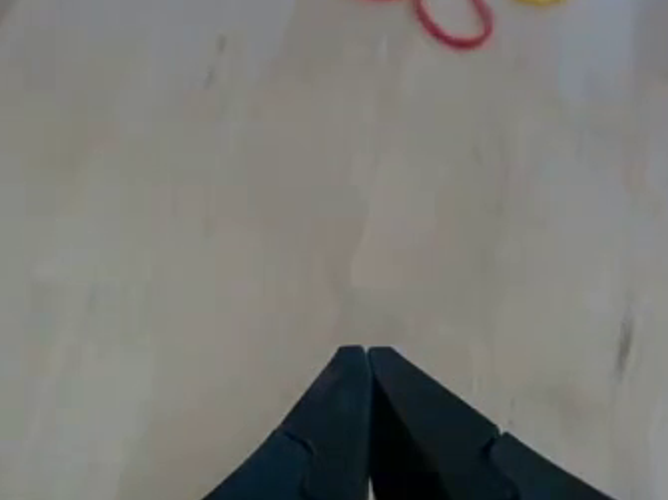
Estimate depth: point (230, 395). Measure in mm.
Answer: From the viewpoint of this photo, point (230, 395) is 185 millimeters away.
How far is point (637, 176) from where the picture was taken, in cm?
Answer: Along the camera's viewing axis, point (637, 176) is 25.5 centimeters out.
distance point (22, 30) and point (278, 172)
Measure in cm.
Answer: The straight-line distance between point (22, 30) and point (278, 172) is 10.1 centimeters.
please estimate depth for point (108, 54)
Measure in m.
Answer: Relative to the camera, point (108, 54) sits at a depth of 0.220 meters.
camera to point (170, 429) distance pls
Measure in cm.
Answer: Looking through the camera, point (170, 429) is about 17.7 centimeters away.
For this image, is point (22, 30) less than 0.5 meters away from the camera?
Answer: Yes
